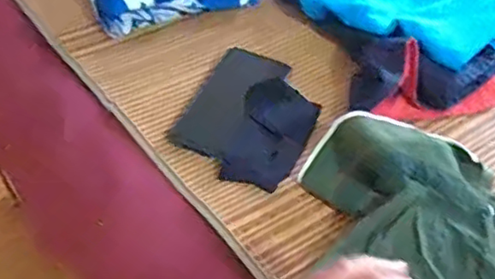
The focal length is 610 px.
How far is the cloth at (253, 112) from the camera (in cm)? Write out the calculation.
Opposite edges: (290, 68), (218, 172)
Real span ≈ 13.2 cm
Span in pixels = sqrt((290 - 218)^2 + (172 - 68)^2) = 126 px
Distance = focal length * real span / span in pixels = 610 * 13.2 / 126 = 63.9 cm
